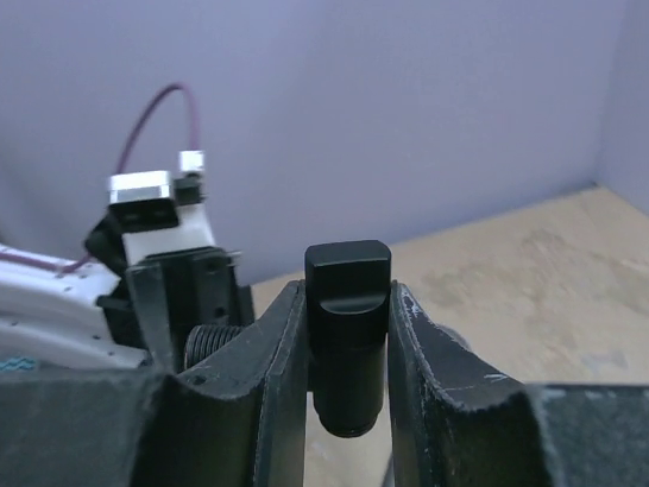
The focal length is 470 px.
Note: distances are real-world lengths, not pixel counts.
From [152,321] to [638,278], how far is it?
68.8cm

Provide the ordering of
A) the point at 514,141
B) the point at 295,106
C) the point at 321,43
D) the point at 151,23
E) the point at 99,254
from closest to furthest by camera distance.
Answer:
the point at 99,254 → the point at 151,23 → the point at 321,43 → the point at 295,106 → the point at 514,141

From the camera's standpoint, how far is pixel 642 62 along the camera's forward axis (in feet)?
2.313

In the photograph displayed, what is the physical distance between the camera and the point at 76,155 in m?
0.687

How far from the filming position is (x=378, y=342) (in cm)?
13.8

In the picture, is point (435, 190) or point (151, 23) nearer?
point (151, 23)

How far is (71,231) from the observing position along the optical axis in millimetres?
753

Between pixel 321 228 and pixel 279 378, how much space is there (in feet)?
2.506

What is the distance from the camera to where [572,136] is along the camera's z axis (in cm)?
82.9

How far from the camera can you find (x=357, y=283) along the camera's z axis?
13.2 cm

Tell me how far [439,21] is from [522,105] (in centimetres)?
21.7

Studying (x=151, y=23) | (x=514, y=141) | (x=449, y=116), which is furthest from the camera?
(x=514, y=141)

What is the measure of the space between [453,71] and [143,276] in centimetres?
59.3

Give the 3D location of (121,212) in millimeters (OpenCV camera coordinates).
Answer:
(-131, -21, 311)

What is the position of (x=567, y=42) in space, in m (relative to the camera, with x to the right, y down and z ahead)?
(0.395, -0.328, 0.725)

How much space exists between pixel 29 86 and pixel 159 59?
0.169 m

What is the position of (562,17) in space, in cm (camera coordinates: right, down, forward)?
(37.5, -35.7, 70.1)

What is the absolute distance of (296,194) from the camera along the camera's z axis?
0.791 meters

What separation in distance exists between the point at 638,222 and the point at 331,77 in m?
0.578

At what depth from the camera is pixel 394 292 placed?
13.0 cm

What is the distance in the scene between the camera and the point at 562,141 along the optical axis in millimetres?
833

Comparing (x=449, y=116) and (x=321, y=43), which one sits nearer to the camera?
(x=321, y=43)

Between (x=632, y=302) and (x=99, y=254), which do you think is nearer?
(x=99, y=254)
